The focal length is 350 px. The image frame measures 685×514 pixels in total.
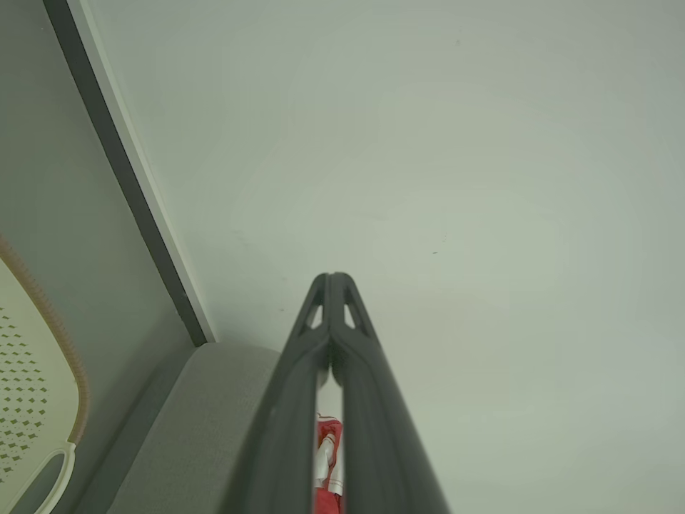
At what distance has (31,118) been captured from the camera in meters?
0.48

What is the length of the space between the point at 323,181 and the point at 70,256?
1.464 ft

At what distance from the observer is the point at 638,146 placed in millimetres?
582

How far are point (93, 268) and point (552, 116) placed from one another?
2.687ft

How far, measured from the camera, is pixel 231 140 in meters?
0.60

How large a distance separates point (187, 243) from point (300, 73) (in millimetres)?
393

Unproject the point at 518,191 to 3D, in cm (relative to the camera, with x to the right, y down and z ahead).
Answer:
(31.9, -11.8, 63.3)

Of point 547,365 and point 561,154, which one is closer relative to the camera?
point 561,154

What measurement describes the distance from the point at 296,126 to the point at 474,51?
29.4 centimetres

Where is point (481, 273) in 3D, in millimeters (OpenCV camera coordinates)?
(293, 35, 725)

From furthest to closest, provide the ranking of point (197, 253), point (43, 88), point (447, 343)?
1. point (447, 343)
2. point (197, 253)
3. point (43, 88)

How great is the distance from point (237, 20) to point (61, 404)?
22.61 inches

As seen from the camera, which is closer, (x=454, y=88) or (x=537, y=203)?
(x=454, y=88)

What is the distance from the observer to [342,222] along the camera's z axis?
0.67 metres

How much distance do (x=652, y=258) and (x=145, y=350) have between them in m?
1.05

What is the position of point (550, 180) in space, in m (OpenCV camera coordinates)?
(0.370, -0.135, 0.620)

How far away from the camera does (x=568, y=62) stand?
52.5 cm

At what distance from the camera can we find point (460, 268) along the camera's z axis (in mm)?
721

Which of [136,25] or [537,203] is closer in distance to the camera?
[136,25]

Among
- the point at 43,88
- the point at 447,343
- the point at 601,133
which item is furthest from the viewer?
the point at 447,343

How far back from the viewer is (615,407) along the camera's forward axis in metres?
0.91

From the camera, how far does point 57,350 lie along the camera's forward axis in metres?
0.37

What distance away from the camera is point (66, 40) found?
1.684 ft
